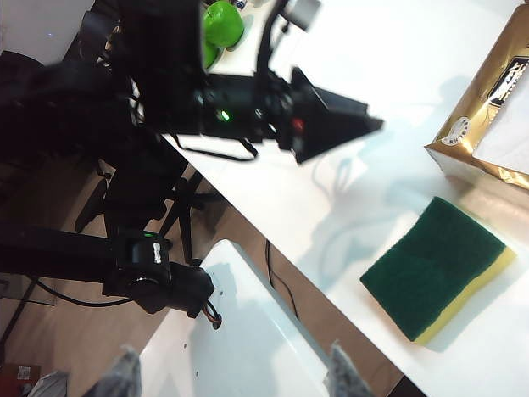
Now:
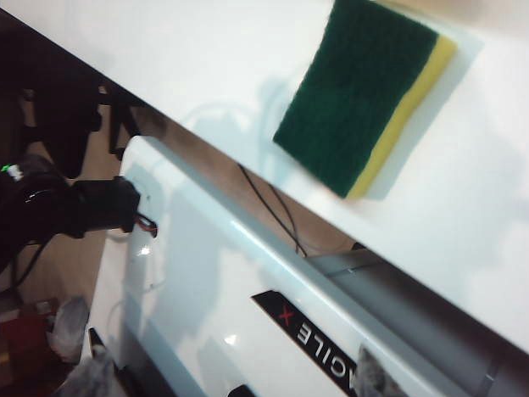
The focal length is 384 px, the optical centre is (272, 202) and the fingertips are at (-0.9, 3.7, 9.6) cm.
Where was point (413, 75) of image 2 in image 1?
[483, 267]
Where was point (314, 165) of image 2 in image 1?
[392, 308]
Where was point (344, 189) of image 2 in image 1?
[414, 334]
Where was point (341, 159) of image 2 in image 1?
[416, 309]
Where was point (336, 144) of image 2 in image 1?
[413, 297]
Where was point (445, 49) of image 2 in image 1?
[508, 256]
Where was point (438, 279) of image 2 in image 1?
out of view
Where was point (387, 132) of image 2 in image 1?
[456, 301]
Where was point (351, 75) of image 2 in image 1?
[435, 252]
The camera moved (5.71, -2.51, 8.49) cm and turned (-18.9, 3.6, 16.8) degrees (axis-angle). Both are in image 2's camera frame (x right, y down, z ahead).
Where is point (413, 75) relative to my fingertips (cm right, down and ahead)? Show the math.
Match in image 1: (483, 267)
Lens distortion: small
Corrected for the turn = (483, 267) rotated by (18.9, -3.6, -16.8) degrees = (449, 81)
Disparity in x = 449 - 413 = 36 px
Pixels from centre = 449 - 272 = 177 px
Depth = (focal length * move right - pixels from centre * move ahead) / disparity = (384 * 5.71 - 177 * 8.49) / 36 = (2192.64 - 1502.73) / 36 = 689.91 / 36 = 19.2 cm
Right of the camera = (x - centre x) * depth / focal length = (413 - 272) * 19.2 / 384 = 7.0 cm
Down from the camera = (y - centre y) * depth / focal length = (75 - 202) * 19.2 / 384 = -6.4 cm
From the fingertips = (right, down, depth) - fingertips = (7.0, -6.4, 19.2) - (-0.9, 3.7, 9.6) = (7.9, -10.1, 9.6) cm
Is that point where the fingertips would close? no
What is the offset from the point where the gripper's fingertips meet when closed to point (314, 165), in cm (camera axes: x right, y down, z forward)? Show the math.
Match in image 1: (392, 308)
Lens distortion: small
Corrected for the turn = (392, 308) rotated by (18.9, -3.6, -16.8) degrees = (370, 146)
Disparity in x = 370 - 314 = 56 px
Pixels from centre = 370 - 272 = 98 px
Depth = (focal length * move right - pixels from centre * move ahead) / disparity = (384 * 5.71 - 98 * 8.49) / 56 = (2192.64 - 832.02) / 56 = 1360.62 / 56 = 24.3 cm
Right of the camera = (x - centre x) * depth / focal length = (314 - 272) * 24.3 / 384 = 2.7 cm
Down from the camera = (y - centre y) * depth / focal length = (165 - 202) * 24.3 / 384 = -2.3 cm
From the fingertips = (right, down, depth) - fingertips = (2.7, -2.3, 24.3) - (-0.9, 3.7, 9.6) = (3.6, -6.0, 14.7) cm
Is that point where the fingertips would close? no
